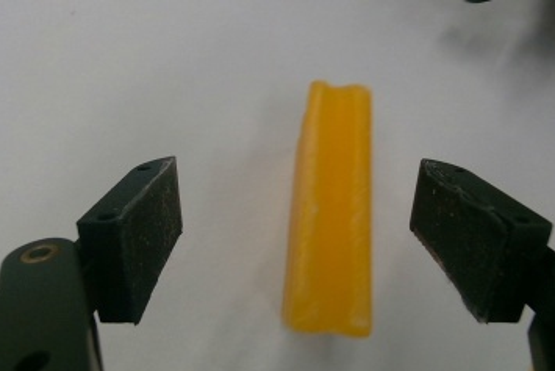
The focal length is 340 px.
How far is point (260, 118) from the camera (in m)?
0.23
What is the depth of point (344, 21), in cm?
25.4
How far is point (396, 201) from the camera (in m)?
0.21
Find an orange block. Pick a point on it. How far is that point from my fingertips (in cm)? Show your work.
Where the fingertips would meet: at (290, 173), depth: about 10.8 cm
Orange block: at (327, 307), depth: about 12.2 cm
Forward = object depth - fingertip depth = 12.2 - 10.8 = 1.4 cm
Right of the fingertips: about 1.4 cm
Down from the fingertips: about 4.8 cm
Distance = sqrt(forward^2 + right^2 + down^2) = sqrt(1.4^2 + 1.4^2 + 4.8^2) = 5.2 cm
